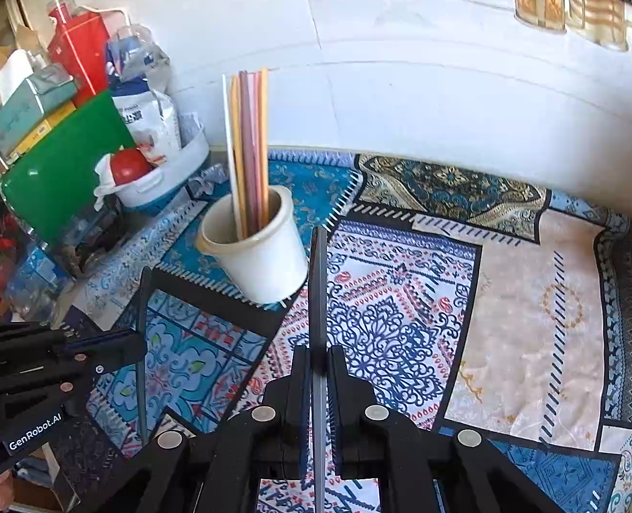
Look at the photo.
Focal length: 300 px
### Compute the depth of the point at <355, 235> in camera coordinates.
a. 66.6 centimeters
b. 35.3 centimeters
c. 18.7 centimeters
b.

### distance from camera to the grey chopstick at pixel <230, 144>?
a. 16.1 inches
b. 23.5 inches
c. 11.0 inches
c.

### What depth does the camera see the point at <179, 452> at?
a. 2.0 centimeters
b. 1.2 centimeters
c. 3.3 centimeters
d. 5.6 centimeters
d.

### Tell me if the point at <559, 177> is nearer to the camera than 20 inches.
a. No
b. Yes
b.

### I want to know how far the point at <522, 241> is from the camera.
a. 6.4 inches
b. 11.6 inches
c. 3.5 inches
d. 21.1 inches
b.

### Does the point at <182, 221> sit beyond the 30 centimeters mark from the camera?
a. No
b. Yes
b.

